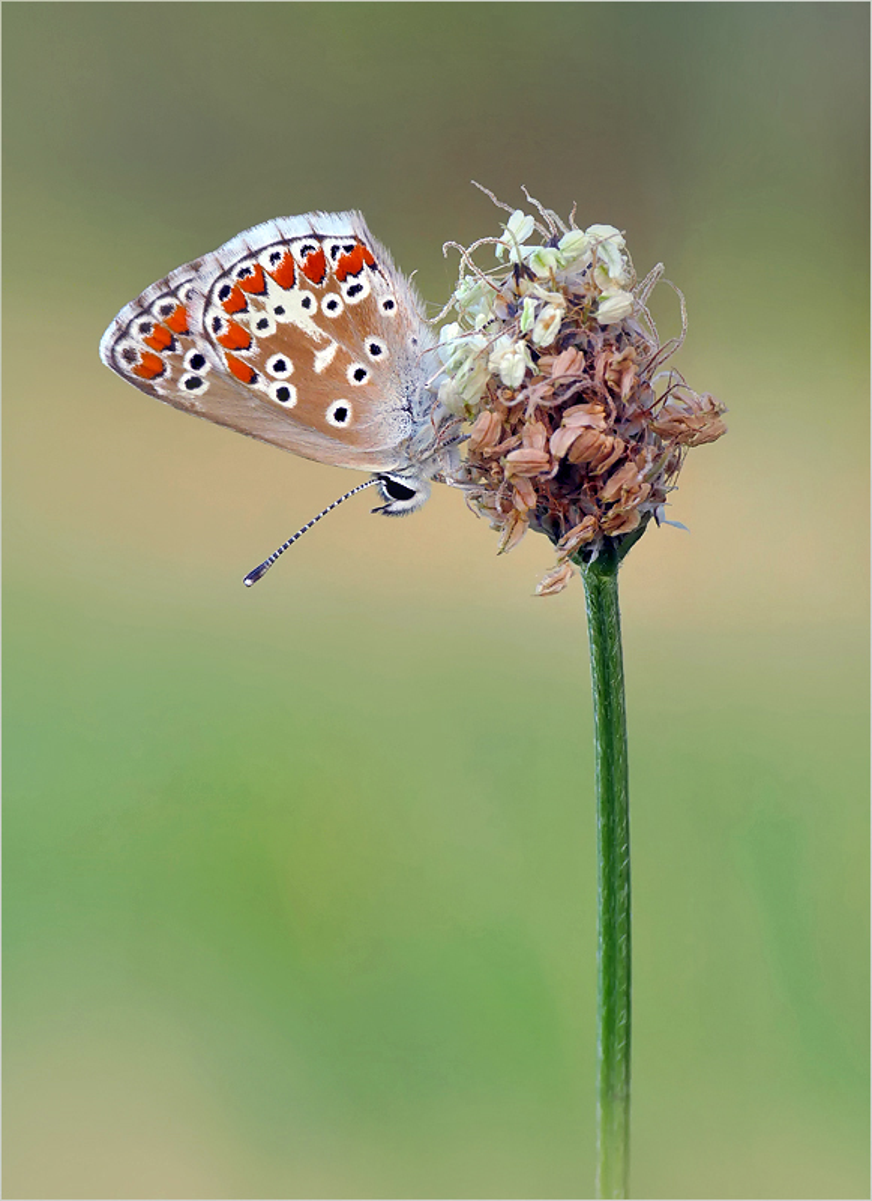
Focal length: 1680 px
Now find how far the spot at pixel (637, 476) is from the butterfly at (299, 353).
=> Roughly 17 millimetres.
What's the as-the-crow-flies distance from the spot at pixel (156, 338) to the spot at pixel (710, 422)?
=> I'd say 24 millimetres.
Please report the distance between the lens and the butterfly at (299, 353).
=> Maybe 69 millimetres.
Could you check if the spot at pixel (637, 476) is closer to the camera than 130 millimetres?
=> yes
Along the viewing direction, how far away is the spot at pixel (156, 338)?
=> The camera is 71 millimetres from the spot at pixel (156, 338).
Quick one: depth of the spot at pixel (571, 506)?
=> About 59 millimetres from the camera.
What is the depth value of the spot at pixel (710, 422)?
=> Roughly 61 millimetres from the viewpoint.
